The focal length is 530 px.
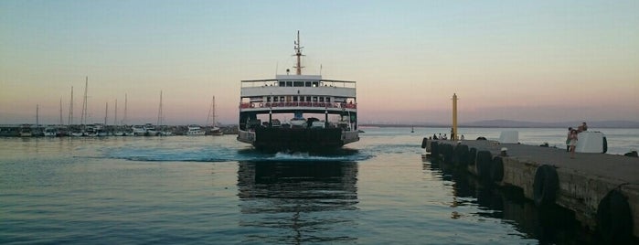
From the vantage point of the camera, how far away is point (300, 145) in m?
35.0

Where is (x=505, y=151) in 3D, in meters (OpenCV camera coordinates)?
(6.59, 1.02, 18.88)

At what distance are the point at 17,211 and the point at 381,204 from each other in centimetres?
914

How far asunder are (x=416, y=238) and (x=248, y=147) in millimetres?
41001

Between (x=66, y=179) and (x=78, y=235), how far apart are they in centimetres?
1189

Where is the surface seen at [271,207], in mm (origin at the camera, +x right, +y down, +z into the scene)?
(-1209, 2174, 13508)

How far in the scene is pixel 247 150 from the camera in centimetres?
4397

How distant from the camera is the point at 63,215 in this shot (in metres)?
12.4

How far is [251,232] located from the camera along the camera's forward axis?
10281 mm

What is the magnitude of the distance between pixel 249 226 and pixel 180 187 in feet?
25.3

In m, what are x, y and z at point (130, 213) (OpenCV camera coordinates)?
(-4.48, 2.15, 12.56)

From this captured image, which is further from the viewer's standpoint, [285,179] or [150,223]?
[285,179]

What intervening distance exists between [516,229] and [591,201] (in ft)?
5.03

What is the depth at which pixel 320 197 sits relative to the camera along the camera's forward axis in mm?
15539

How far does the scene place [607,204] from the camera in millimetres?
9047

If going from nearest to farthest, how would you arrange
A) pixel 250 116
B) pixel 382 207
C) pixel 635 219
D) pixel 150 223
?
pixel 635 219
pixel 150 223
pixel 382 207
pixel 250 116

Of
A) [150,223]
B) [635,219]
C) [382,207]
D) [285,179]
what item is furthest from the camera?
[285,179]

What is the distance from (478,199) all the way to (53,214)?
11.4 metres

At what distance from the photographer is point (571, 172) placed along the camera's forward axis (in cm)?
1177

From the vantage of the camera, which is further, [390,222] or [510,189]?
[510,189]

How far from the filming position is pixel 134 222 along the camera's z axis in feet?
37.2

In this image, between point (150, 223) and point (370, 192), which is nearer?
point (150, 223)

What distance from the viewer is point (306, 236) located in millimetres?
9953
